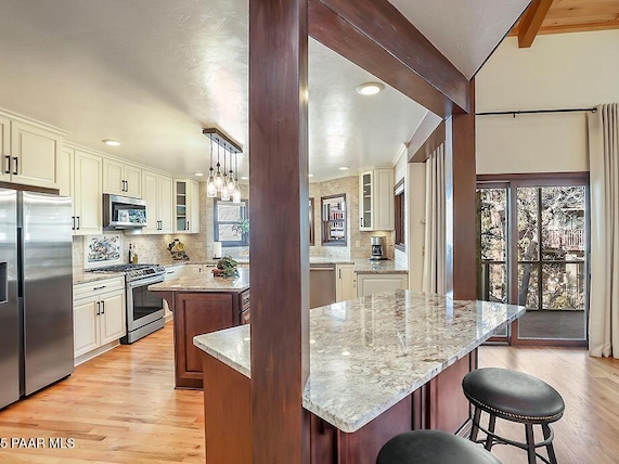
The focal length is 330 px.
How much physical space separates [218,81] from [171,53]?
37 centimetres

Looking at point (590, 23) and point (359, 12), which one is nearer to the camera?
point (359, 12)

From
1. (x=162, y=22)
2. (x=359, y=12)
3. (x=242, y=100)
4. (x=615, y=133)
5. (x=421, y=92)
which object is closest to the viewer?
(x=359, y=12)

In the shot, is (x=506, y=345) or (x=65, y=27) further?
(x=506, y=345)

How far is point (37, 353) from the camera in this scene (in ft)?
9.38

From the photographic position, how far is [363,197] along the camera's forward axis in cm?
540

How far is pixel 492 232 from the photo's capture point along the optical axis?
3946 millimetres

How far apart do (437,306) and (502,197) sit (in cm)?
247

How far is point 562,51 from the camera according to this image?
3.64 m

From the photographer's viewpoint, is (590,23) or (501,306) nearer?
(501,306)

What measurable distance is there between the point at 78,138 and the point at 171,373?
262cm

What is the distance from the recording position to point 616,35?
356cm

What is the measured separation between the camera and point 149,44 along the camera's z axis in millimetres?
1743

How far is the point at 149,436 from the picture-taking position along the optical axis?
2.24m

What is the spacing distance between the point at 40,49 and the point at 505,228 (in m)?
4.39

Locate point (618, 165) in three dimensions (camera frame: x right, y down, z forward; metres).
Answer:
(3.23, -0.70, 3.44)

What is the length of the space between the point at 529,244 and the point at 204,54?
394 cm

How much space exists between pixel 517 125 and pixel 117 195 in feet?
16.4

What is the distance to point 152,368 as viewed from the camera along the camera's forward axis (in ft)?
11.2

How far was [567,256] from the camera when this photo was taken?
384 cm

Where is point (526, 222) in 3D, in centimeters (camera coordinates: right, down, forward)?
(255, -11, 387)

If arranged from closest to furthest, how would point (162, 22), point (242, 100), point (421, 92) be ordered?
point (162, 22), point (421, 92), point (242, 100)

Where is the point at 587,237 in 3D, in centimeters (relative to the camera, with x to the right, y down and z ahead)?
(313, 7, 371)
